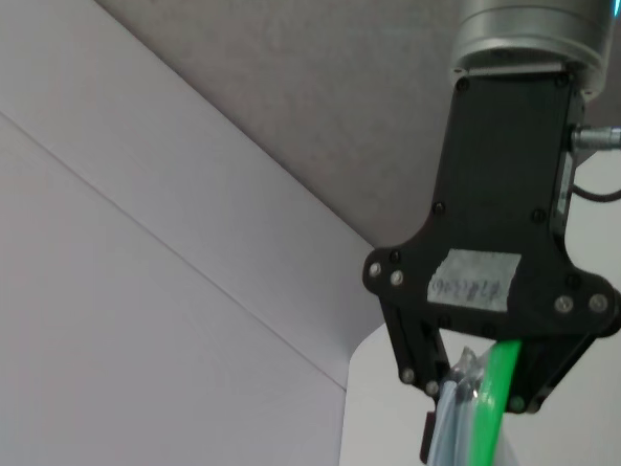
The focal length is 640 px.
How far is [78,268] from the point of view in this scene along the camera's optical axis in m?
0.56

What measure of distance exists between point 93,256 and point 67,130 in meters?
0.16

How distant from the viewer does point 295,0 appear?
865 millimetres

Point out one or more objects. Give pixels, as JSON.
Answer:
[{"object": "bag", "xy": [455, 430]}, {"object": "zipper", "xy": [489, 426]}]

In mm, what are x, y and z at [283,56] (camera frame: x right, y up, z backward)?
(-39, 251, -905)

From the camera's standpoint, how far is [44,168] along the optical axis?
23.79 inches

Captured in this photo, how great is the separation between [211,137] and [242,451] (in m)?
0.45

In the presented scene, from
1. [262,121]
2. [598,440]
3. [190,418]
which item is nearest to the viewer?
[598,440]

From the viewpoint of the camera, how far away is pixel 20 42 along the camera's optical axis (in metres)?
0.70

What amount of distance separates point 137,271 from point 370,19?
1.581 feet

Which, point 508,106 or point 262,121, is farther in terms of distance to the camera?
point 262,121

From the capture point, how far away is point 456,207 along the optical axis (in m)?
0.20

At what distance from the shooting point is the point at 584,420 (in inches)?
16.65

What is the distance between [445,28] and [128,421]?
2.096 feet

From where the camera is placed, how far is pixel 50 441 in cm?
44.3

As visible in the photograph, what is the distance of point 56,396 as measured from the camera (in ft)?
1.54

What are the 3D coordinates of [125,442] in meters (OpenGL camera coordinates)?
(-0.139, -0.158, -0.485)
